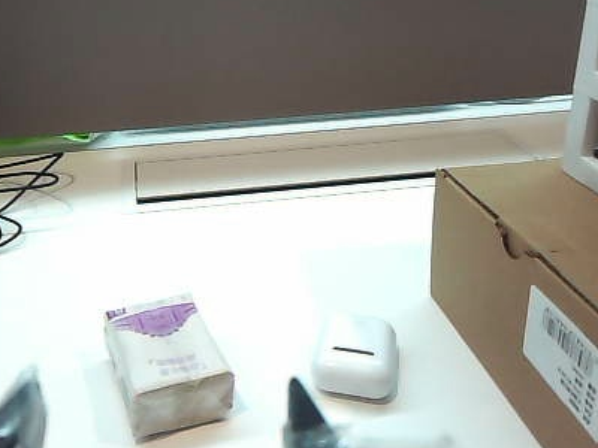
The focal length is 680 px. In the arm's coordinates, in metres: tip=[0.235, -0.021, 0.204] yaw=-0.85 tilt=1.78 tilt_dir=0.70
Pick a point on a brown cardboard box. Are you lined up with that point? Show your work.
Brown cardboard box: at (550, 282)
Spot straight below the gripper: below the image
Gap right in the image ≈ 0.146 m
Gap up in the image ≈ 0.192 m
Image right, in the arm's axes = (cos(yaw), sin(yaw)) = (cos(-0.85), sin(-0.85)) = (0.660, -0.751)
Image up, in the arm's axes = (-sin(yaw), cos(yaw)) = (0.751, 0.660)
Move = gap right * image right + gap up * image up = 0.146 * (0.660, -0.751) + 0.192 * (0.751, 0.660) = (0.241, 0.017) m
New position = tip + move = (0.235, -0.021) + (0.241, 0.017) = (0.476, -0.004) m
Length of the move = sqrt(0.241^2 + 0.017^2) = 0.242 m
Lined up (within 0.02 m)? 0.242 >= 0.02, so no
